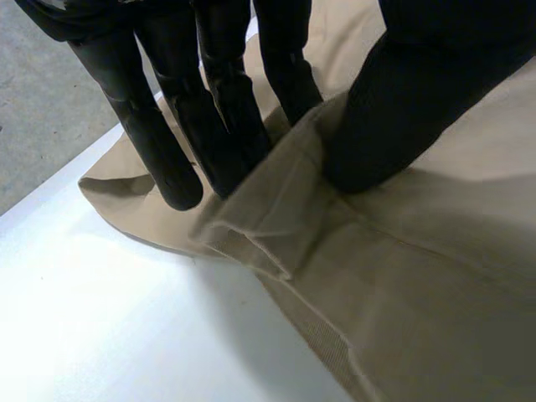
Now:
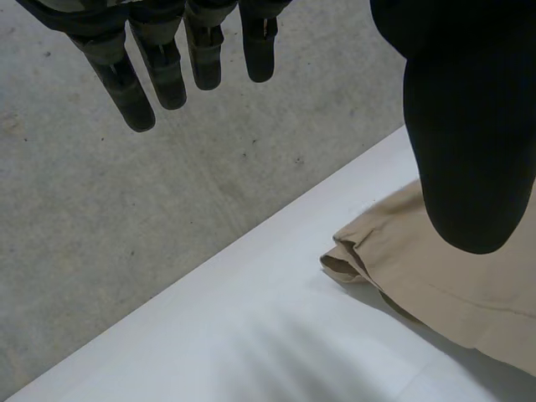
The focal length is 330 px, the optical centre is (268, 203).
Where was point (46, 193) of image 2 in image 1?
out of view
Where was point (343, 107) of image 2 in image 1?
out of view
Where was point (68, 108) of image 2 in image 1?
out of view
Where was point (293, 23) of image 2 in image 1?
out of view
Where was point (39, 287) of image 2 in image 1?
out of view
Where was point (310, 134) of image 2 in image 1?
out of view
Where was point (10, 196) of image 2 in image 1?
out of view
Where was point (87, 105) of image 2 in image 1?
out of view
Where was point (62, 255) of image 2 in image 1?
out of view
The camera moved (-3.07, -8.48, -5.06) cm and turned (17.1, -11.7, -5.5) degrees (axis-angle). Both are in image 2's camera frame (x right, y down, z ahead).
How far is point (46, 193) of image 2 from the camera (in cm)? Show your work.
Same point in image 1: out of view, so can't triangulate
Depth by eye ≈ 59.4 cm
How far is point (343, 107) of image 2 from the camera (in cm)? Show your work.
Same point in image 1: out of view, so can't triangulate
Depth by eye ≈ 83.6 cm
